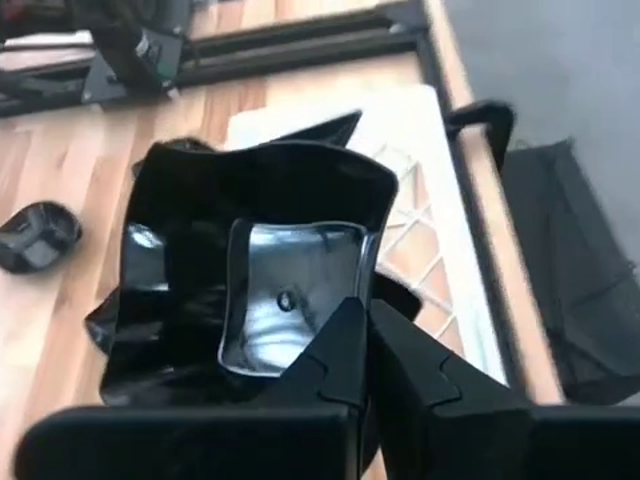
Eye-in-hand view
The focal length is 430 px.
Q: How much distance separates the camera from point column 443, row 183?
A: The camera is 443 millimetres from point column 443, row 183.
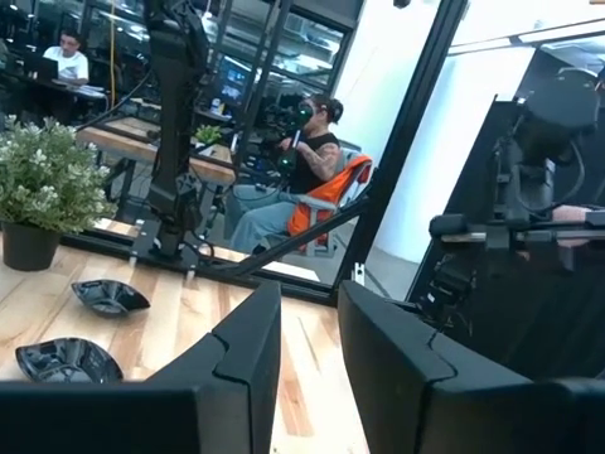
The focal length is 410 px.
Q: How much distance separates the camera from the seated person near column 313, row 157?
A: The camera is 2319 millimetres from the seated person near column 313, row 157.
